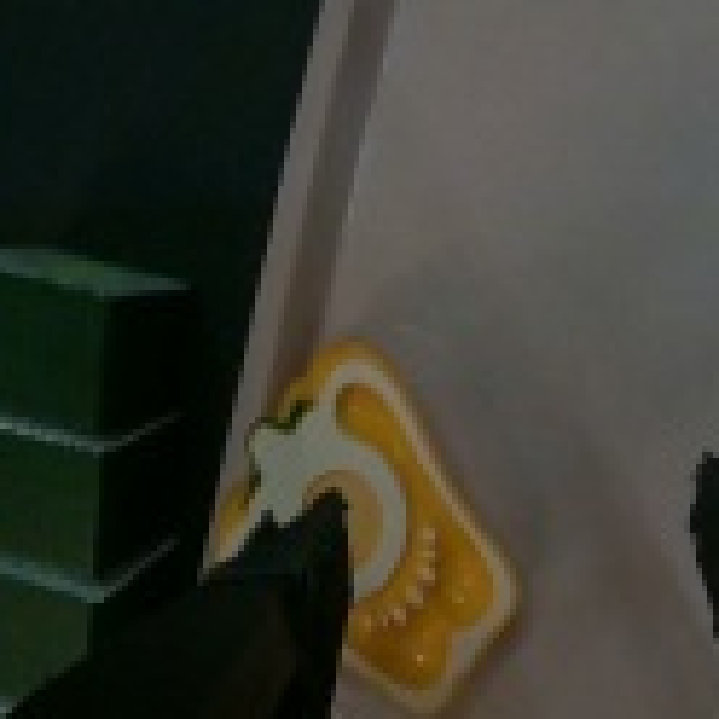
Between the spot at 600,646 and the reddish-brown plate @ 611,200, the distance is 0.069 metres.
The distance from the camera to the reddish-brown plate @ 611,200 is 0.178 metres.
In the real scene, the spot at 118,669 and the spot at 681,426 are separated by 0.121 metres, point to point.
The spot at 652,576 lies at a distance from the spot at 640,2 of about 0.086 metres.
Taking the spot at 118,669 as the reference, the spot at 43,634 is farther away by 0.081 metres.
